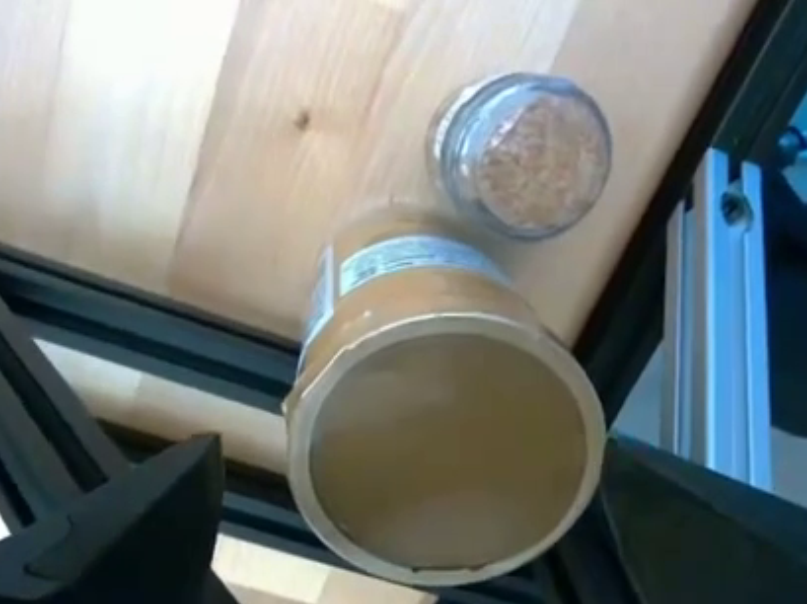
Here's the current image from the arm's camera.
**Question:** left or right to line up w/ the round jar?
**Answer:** The side of the gripper that the round jar is on is the right.

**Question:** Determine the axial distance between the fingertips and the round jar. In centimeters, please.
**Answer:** Along the gripper's pointing direction, the round jar lies ahead of the fingertips by 6.1 cm.

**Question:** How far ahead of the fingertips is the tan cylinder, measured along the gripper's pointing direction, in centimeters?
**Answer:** To be level with the tan cylinder, the gripper must still advance 0.9 cm.

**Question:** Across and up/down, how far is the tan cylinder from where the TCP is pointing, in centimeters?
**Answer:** To center the tan cylinder on the tool axis, the gripper moves 0.9 cm to the right and 0.4 cm up.

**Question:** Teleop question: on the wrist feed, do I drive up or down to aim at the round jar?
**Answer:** To line up on the round jar, the camera view shows the gripper should go up.

